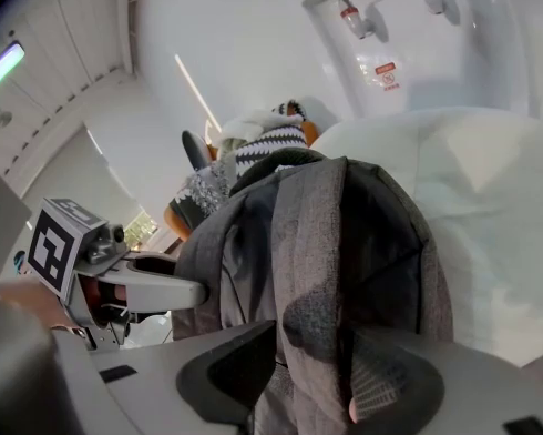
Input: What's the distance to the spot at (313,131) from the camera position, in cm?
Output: 66 cm
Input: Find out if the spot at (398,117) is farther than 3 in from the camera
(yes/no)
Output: Yes
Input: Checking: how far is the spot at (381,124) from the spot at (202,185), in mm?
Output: 438 mm
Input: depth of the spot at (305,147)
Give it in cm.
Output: 60 cm
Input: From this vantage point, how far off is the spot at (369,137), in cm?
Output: 16 cm
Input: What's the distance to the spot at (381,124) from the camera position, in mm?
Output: 150 mm
